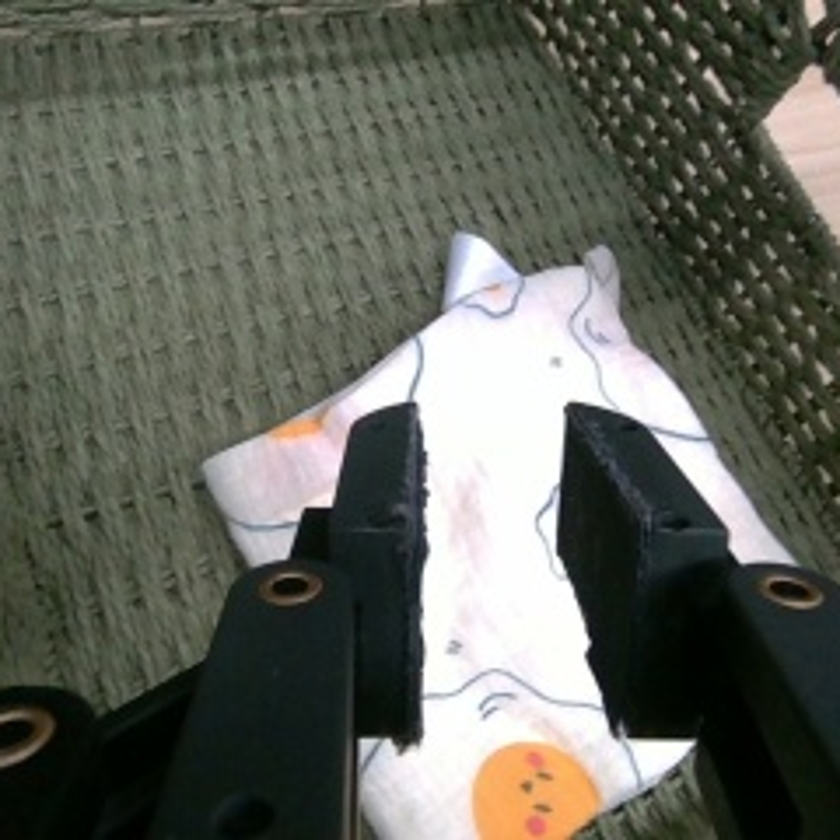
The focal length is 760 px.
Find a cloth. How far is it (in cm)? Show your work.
Position in the image: (516, 768)
Endpoints: (386, 360), (638, 789)
Apparent size = √((638 − 386)² + (789 − 360)²) = 498 px
True size ≈ 14.0 cm
Distance from the camera = focal length × true size / apparent size = 760 × 14.0 / 498 = 21.4 cm
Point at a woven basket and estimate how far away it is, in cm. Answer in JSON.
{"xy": [103, 211], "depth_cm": 26.4}
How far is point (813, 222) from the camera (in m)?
0.239
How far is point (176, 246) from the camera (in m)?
0.265
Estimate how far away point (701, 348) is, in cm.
29.1
